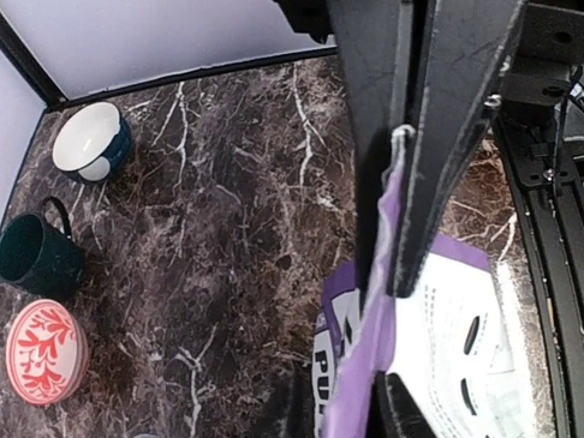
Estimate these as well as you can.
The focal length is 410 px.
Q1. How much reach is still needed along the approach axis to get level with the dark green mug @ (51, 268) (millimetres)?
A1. 233 millimetres from the fingertips.

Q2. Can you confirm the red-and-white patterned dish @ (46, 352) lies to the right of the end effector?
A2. No

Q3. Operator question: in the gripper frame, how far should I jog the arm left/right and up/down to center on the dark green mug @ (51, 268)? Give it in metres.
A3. The alignment correction needed for the dark green mug @ (51, 268) in the gripper's own frame is 0.309 metres left and 0.158 metres down.

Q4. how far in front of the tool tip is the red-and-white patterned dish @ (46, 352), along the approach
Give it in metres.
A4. About 0.183 metres.

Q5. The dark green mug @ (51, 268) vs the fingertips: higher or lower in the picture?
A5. In the picture, the dark green mug @ (51, 268) appears higher than the fingertips.

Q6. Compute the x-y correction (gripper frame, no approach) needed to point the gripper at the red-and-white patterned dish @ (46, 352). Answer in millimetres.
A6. The gripper should go 328 millimetres left and 245 millimetres down.

